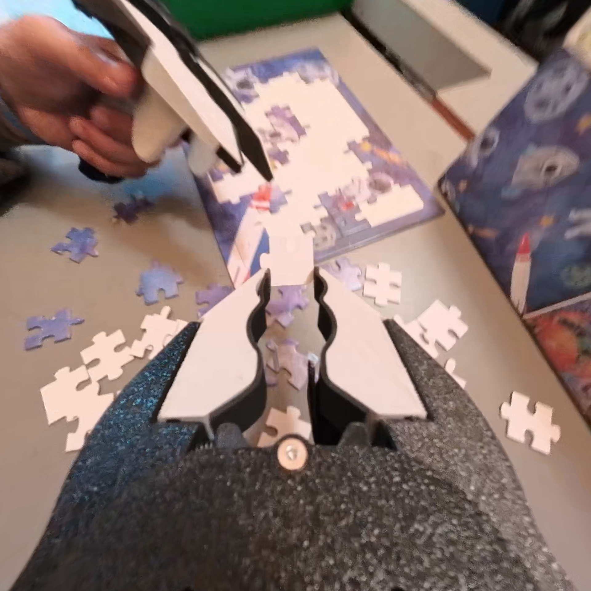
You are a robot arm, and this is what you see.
[INFO] the spot at pixel (232, 413) vs the spot at pixel (478, 399) closest: the spot at pixel (232, 413)
[INFO] the spot at pixel (152, 210) observed depth: 0.24 m
[INFO] nearest to cam (the spot at pixel (40, 38)|the spot at pixel (399, 107)): the spot at pixel (40, 38)
[INFO] 3D distance between the spot at pixel (478, 399) and the spot at pixel (40, 38): 0.36 m
